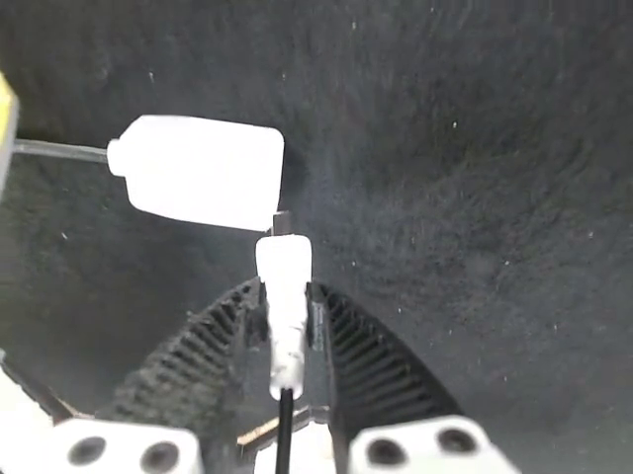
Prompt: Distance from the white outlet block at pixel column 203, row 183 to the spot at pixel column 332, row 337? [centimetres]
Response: 6.6 centimeters.

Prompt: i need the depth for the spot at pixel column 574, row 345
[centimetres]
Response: 20.9 centimeters.

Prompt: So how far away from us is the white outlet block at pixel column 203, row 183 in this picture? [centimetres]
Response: 14.1 centimeters.

